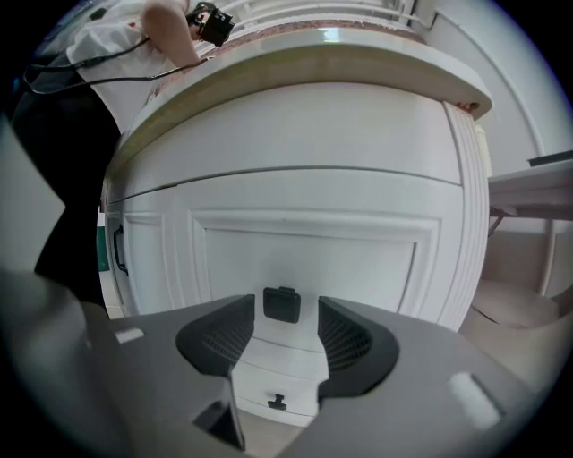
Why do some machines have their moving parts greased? Grease reduces friction and wear between the moving parts.
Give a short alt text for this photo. Robot gripper facing a white cabinet
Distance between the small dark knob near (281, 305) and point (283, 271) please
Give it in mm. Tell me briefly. About 30 millimetres, straight-line.
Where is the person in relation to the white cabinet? The person is next to the cabinet, on its left side as you see it.
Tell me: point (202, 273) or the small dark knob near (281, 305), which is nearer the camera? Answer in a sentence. The small dark knob near (281, 305) is closer to the camera.
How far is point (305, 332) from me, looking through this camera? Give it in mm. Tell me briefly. Roughly 107 millimetres from the viewpoint.
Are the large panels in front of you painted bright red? No, the panels are white.
